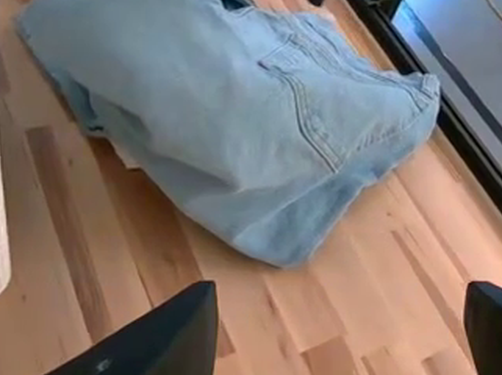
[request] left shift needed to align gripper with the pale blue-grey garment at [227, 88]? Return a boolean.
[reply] true
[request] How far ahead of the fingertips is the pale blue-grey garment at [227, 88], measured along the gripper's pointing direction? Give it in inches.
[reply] 9.3 in forward.
